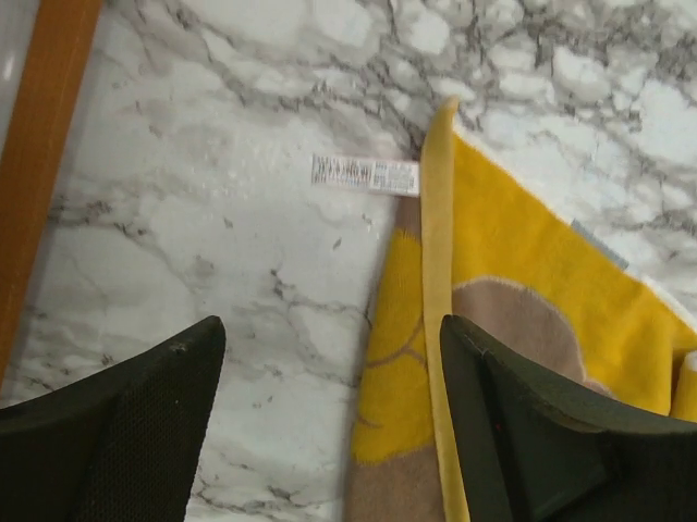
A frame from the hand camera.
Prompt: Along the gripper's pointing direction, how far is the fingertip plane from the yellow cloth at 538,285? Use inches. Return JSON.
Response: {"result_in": 3}

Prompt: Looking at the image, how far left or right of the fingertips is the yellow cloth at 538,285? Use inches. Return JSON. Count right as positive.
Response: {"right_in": 4}

